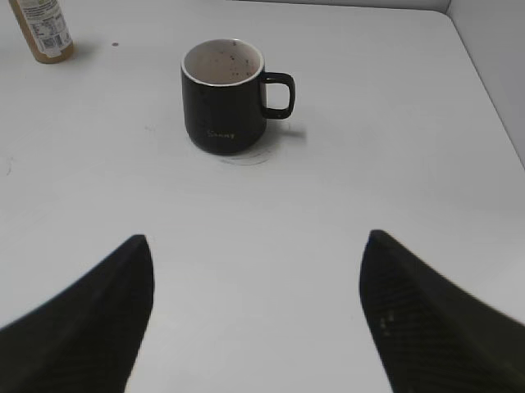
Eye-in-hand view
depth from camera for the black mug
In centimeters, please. It's about 45 centimetres away.
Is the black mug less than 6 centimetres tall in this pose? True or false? False.
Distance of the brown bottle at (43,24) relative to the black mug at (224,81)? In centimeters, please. It comes to 23 centimetres.
